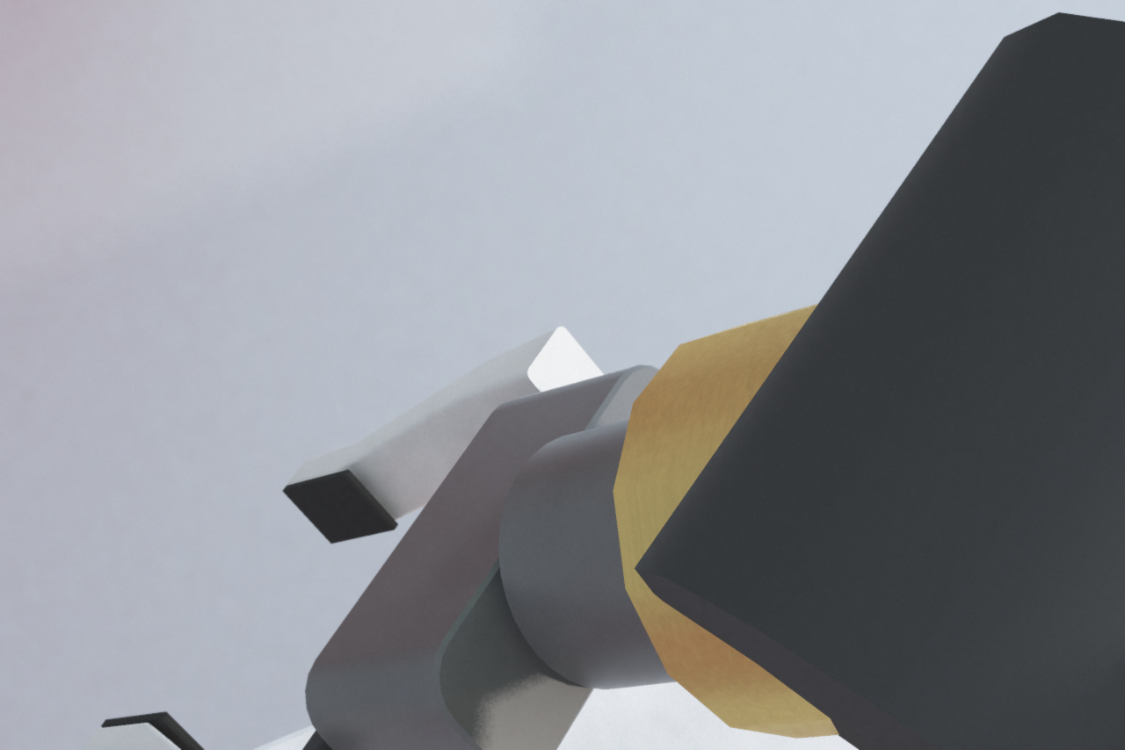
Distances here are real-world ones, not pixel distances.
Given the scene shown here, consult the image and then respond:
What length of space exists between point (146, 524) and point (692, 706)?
0.800 meters

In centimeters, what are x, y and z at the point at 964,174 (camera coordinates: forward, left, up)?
(33.5, -6.2, 3.1)

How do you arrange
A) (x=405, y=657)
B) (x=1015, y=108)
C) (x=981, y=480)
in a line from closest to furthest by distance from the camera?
(x=981, y=480)
(x=1015, y=108)
(x=405, y=657)

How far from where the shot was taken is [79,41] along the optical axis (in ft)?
5.255

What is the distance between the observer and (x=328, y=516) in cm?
56.0

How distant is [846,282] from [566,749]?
19.67 inches

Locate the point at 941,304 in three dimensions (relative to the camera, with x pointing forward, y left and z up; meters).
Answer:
(0.321, -0.056, 0.010)

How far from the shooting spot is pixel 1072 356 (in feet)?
1.011

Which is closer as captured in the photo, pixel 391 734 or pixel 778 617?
pixel 778 617

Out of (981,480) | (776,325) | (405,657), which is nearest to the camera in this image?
(981,480)

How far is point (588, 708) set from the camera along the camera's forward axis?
82.4cm

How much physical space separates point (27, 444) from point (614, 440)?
120.8 centimetres

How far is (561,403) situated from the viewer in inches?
18.40

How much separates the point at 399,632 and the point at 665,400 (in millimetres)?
84

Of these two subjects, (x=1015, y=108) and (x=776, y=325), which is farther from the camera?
(x=776, y=325)

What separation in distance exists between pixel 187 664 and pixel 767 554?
4.138 feet

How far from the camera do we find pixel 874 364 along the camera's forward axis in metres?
0.324

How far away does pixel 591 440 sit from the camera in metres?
0.420

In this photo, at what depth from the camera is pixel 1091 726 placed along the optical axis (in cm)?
29.9

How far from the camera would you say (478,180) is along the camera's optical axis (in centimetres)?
158.4

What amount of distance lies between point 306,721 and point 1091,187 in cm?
126.2

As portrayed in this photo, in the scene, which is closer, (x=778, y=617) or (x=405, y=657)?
(x=778, y=617)

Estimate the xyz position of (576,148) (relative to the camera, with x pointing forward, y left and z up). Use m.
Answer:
(1.588, -0.010, 0.164)
